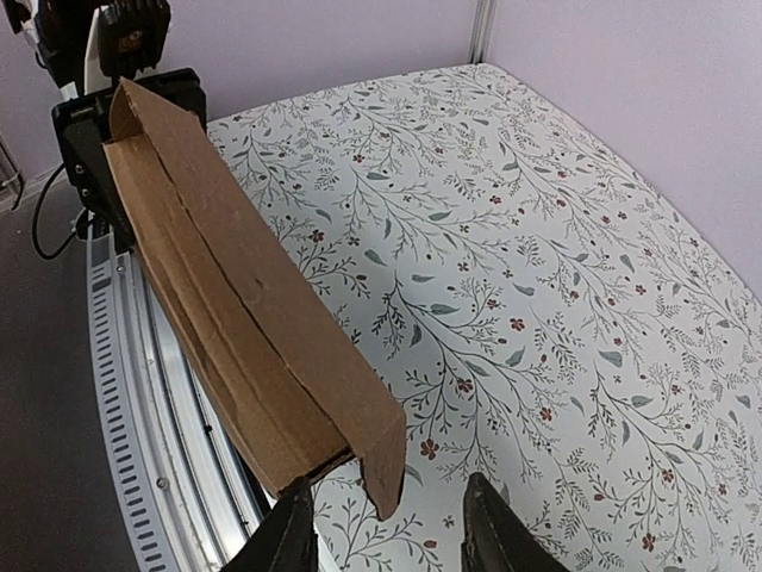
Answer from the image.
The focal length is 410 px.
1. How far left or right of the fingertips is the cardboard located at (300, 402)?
1.1 inches to the left
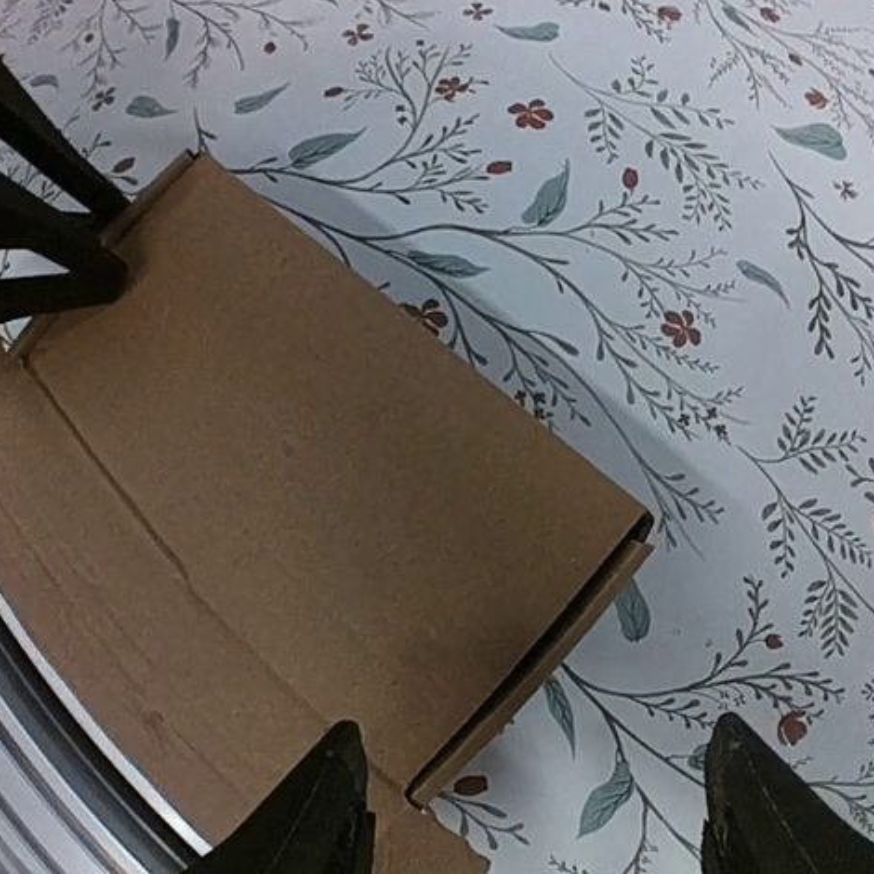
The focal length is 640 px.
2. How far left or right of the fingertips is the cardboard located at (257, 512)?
2.7 inches to the left
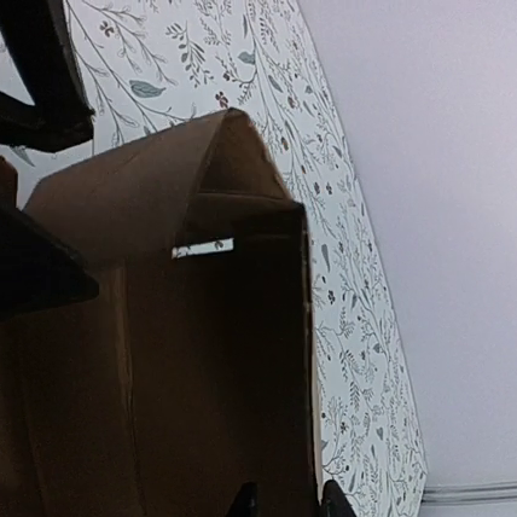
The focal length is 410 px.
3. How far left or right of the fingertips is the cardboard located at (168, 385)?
1.8 inches to the left
